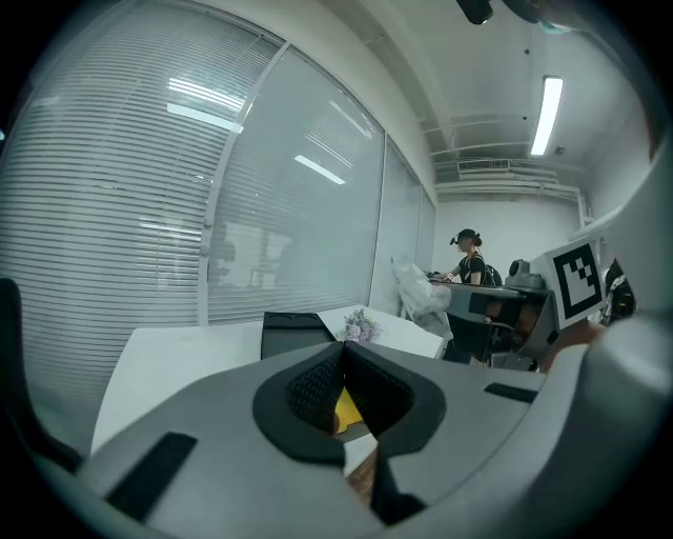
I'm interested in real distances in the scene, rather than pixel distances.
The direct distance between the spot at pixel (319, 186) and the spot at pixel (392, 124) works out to 129.3 centimetres.
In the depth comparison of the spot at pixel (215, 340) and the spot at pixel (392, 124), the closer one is the spot at pixel (215, 340).
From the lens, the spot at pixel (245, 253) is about 56.6 centimetres away.
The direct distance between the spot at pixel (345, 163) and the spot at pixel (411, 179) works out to 122.8 centimetres.
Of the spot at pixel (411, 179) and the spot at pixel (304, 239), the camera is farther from the spot at pixel (411, 179).
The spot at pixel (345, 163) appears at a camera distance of 87.6 centimetres.
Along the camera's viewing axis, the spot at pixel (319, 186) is 77.0 centimetres out.
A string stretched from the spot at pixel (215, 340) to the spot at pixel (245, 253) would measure 33.2 centimetres.
